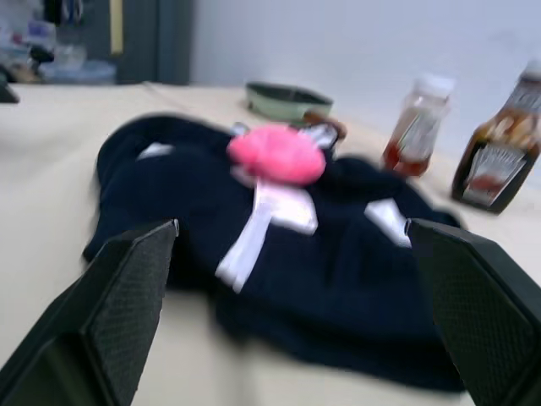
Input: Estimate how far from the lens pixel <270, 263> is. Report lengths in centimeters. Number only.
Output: 20.2
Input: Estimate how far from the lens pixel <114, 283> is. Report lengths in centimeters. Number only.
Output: 6.3
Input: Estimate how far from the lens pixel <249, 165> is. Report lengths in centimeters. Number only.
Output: 32.0
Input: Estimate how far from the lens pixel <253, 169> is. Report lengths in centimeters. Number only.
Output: 32.1
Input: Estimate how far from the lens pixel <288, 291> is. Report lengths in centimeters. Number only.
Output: 18.6
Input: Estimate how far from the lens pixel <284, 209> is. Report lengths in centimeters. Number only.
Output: 28.8
